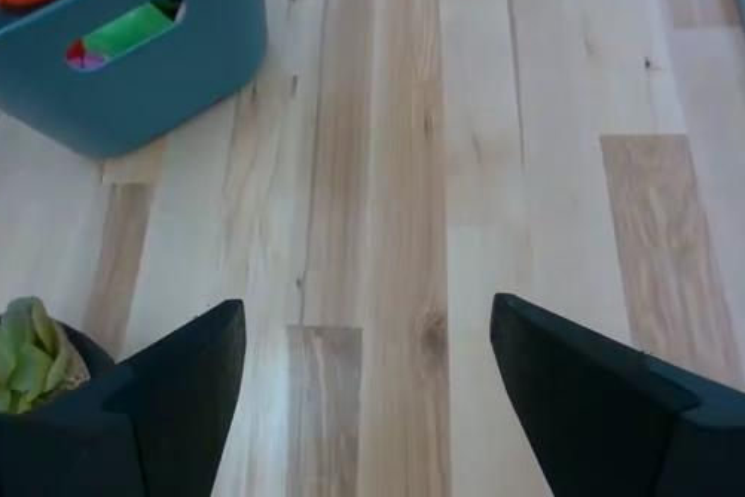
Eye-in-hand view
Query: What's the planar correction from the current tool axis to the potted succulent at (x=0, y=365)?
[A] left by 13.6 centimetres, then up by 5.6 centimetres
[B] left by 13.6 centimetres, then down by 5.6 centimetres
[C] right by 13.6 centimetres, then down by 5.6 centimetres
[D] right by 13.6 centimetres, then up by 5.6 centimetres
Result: [B] left by 13.6 centimetres, then down by 5.6 centimetres
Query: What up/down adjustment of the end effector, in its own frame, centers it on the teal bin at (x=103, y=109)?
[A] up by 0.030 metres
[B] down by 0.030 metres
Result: [A] up by 0.030 metres
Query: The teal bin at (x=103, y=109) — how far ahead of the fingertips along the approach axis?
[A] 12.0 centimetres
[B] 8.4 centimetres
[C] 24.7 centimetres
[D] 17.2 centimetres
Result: [D] 17.2 centimetres
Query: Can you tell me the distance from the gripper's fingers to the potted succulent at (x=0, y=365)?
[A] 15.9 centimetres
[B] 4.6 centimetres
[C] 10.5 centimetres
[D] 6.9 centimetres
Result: [A] 15.9 centimetres
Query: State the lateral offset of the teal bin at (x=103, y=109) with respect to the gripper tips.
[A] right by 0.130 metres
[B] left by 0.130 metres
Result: [B] left by 0.130 metres
